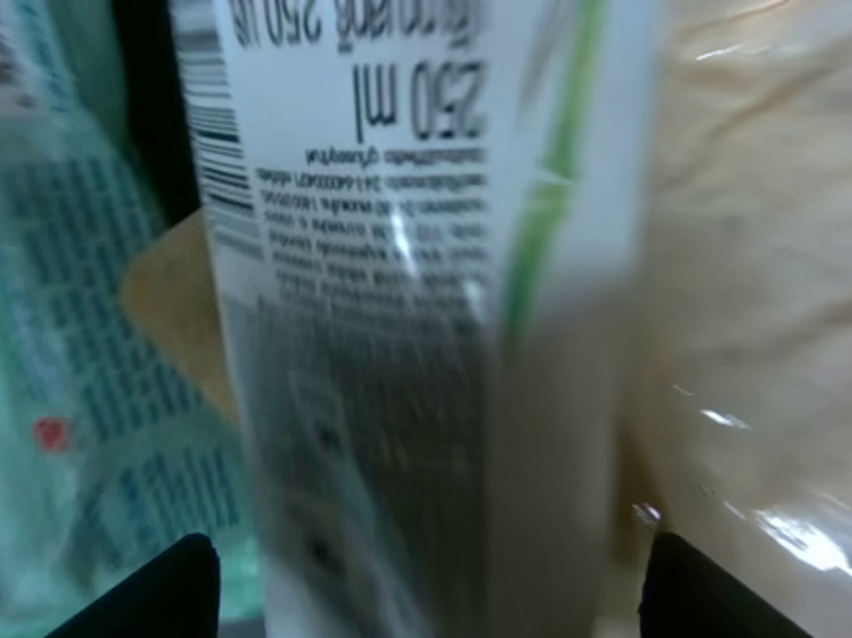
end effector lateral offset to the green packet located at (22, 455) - left by 6 centimetres
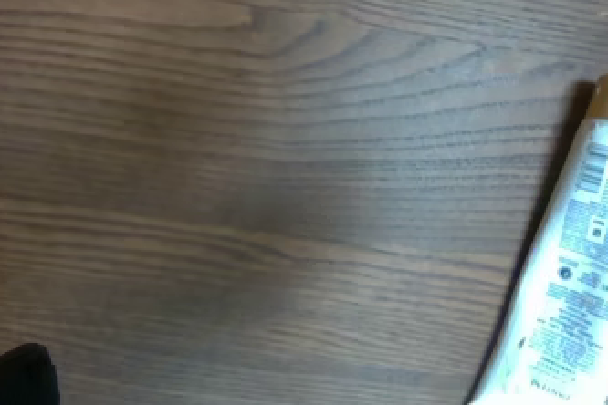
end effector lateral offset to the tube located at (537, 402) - right by 10 centimetres
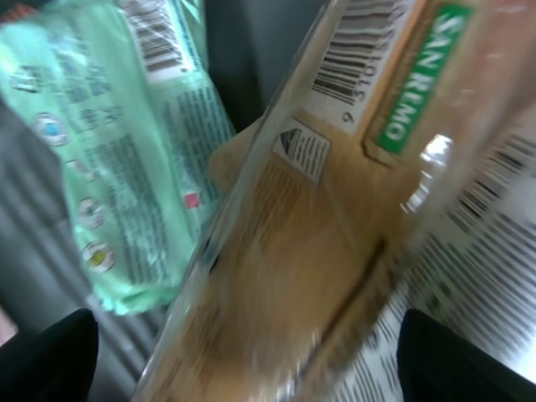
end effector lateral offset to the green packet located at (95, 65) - left by 5 centimetres
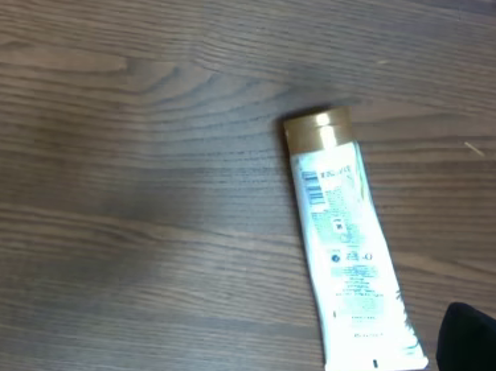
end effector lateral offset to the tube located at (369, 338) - right by 12 centimetres
